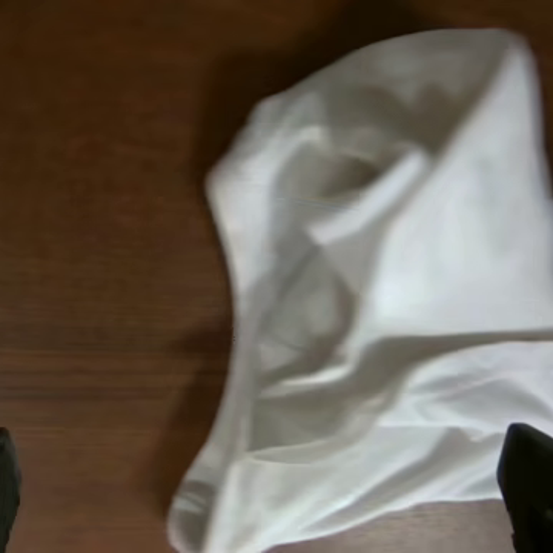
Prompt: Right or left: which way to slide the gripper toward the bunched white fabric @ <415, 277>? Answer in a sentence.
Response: From the hand's current position, the bunched white fabric @ <415, 277> is to the right.

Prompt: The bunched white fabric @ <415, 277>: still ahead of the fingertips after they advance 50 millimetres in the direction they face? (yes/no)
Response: yes

